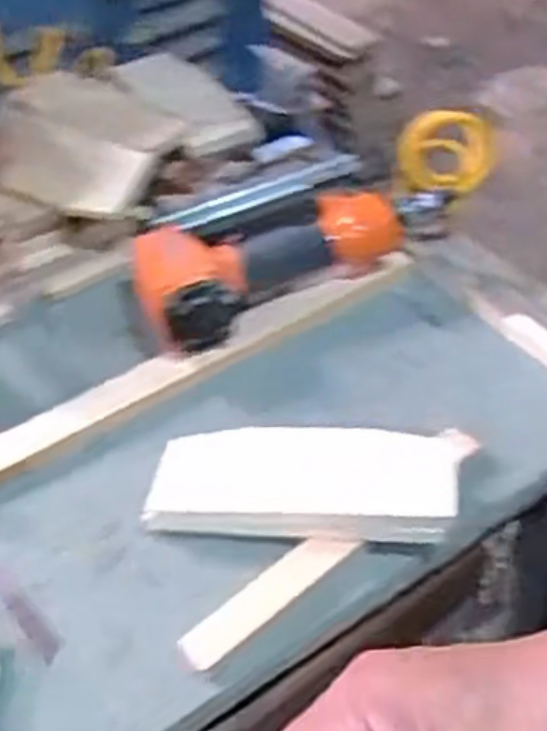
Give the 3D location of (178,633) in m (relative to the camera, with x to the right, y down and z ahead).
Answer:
(-0.054, 0.151, 0.571)

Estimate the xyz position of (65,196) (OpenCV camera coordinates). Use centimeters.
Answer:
(-16.8, -13.7, 78.1)

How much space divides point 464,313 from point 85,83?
420mm

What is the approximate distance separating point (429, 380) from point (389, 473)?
0.12 metres

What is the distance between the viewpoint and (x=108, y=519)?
623mm

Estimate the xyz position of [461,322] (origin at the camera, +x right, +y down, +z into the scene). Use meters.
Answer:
(0.142, -0.033, 0.743)

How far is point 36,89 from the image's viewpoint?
35.46 inches

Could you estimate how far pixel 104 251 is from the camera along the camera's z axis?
32.27 inches

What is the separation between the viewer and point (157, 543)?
0.61 metres

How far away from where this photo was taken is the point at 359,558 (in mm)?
593

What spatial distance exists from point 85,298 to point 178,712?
35.6cm

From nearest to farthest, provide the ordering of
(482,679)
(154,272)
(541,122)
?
(482,679)
(154,272)
(541,122)

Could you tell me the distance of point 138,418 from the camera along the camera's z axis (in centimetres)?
67.0

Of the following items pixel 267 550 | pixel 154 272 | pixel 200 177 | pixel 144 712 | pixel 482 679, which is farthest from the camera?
pixel 200 177

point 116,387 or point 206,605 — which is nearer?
point 206,605

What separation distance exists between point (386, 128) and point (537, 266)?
33.1 cm

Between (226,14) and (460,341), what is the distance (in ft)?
1.82

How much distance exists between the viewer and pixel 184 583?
0.60 metres

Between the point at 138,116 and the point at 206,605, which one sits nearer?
the point at 206,605

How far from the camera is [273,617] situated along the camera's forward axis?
1.878 feet

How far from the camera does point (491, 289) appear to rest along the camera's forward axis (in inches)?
29.88

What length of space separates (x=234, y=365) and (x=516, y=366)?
0.663ft

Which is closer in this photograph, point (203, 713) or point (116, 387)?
point (203, 713)
